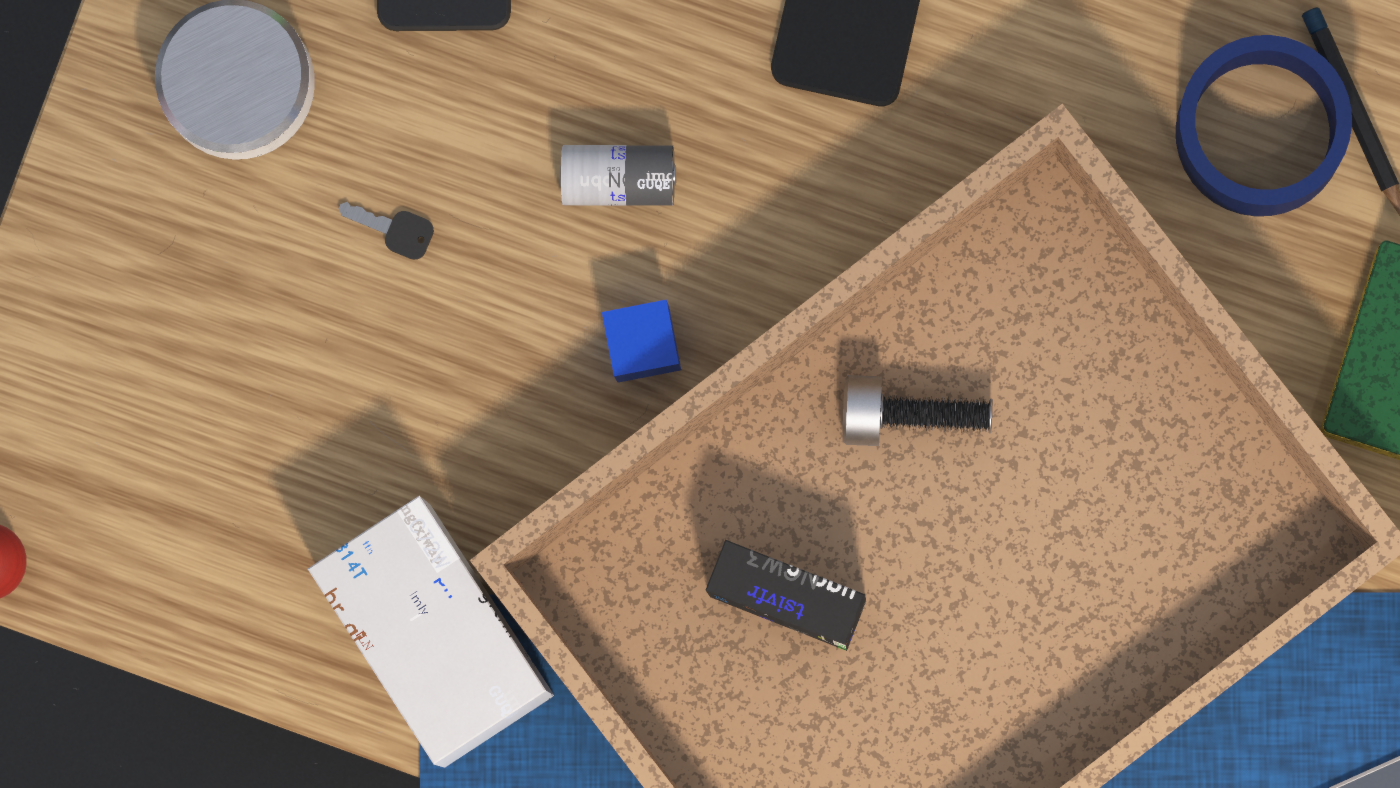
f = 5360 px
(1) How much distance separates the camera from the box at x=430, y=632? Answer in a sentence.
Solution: Judging by eye, the box at x=430, y=632 is 2.86 metres from the camera.
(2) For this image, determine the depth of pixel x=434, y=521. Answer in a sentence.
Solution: Pixel x=434, y=521 is at a depth of 2.87 metres.
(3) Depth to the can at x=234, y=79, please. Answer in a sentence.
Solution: The camera's distance to the can at x=234, y=79 comes out to 2.93 metres.
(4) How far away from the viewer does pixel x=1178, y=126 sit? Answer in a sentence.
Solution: In camera coordinates, pixel x=1178, y=126 has a depth of 2.91 metres.
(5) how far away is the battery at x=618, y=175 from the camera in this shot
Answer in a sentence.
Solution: The distance from the camera to the battery at x=618, y=175 is 2.92 metres.
